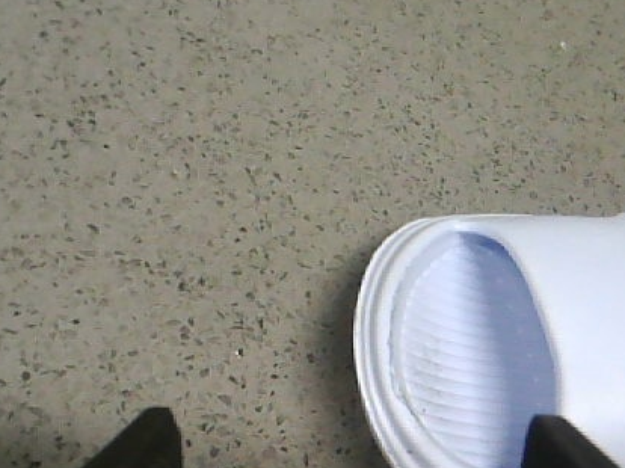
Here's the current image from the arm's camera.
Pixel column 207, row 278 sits 9 inches from the camera.
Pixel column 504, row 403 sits 8 inches from the camera.
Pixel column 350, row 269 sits 9 inches from the camera.
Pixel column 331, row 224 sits 10 inches from the camera.
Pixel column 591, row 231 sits 9 inches from the camera.
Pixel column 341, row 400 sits 8 inches from the camera.
